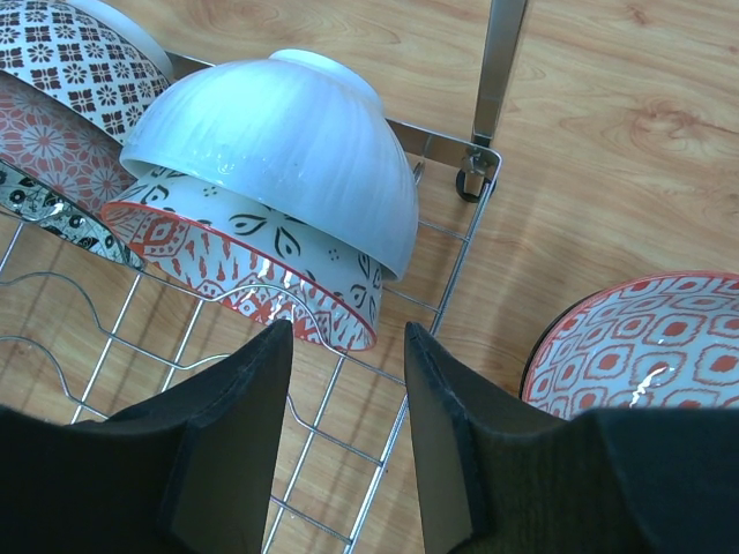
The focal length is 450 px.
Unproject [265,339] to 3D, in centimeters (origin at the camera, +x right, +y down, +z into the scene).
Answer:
(-2.8, 1.8, 12.5)

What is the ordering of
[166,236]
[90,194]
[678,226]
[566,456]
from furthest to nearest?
[678,226]
[166,236]
[90,194]
[566,456]

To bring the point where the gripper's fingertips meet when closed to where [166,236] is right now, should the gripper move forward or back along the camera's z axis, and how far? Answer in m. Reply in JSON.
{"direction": "forward", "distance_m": 0.057}

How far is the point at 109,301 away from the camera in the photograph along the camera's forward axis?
0.965ft

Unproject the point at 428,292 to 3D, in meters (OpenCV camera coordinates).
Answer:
(0.037, 0.011, 0.266)

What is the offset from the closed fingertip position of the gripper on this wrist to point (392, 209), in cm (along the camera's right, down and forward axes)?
(1.5, -4.1, 0.3)

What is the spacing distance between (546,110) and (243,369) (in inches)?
9.87

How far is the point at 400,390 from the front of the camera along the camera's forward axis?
0.853ft

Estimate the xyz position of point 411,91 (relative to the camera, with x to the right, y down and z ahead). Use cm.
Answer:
(2.9, -11.6, 28.6)

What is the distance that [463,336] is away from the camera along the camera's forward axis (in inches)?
10.22

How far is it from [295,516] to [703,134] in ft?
1.061

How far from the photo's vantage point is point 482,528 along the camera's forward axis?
0.062 metres

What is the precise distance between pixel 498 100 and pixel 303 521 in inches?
9.51

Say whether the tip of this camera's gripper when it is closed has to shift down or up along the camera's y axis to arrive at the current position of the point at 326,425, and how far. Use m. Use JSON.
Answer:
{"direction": "down", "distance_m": 0.069}

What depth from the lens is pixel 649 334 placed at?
198 millimetres

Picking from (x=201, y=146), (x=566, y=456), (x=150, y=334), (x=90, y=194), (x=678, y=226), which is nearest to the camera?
(x=566, y=456)

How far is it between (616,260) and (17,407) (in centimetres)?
38.6

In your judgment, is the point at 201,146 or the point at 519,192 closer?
the point at 201,146

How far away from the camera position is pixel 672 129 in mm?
259

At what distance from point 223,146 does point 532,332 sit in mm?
197

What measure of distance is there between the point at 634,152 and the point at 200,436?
0.282 metres

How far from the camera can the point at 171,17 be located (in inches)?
12.58

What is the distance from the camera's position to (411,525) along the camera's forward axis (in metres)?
0.248

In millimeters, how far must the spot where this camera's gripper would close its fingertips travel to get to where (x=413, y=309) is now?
122

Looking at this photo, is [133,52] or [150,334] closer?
[133,52]

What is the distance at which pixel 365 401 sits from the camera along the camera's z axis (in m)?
0.262

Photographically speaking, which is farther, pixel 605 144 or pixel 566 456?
pixel 605 144
